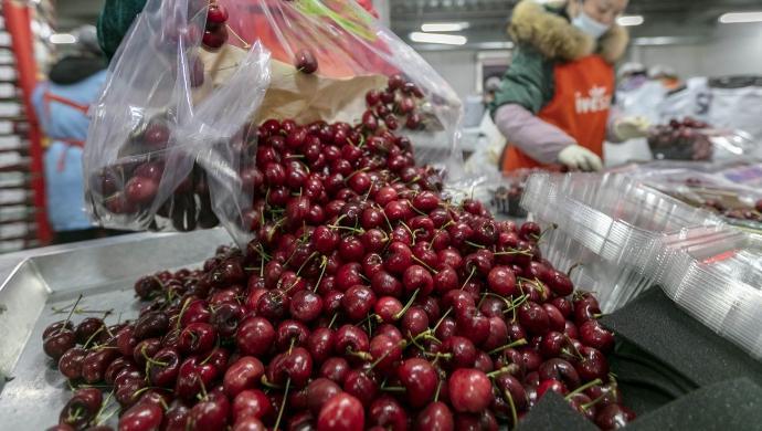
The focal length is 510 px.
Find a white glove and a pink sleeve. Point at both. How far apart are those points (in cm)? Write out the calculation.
White glove: pixel (580, 158), depth ≈ 151.2 cm
Pink sleeve: pixel (531, 133), depth ≈ 160.2 cm
Difference across the image ≈ 14.9 cm
Depth difference = 160.2 - 151.2 = 9.0 cm
Straight-line distance = sqrt(difference across the image^2 + depth difference^2) = sqrt(14.9^2 + 9.0^2) = 17.4 cm
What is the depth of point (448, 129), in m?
1.134
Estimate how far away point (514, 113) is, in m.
1.639
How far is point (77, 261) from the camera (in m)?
0.992
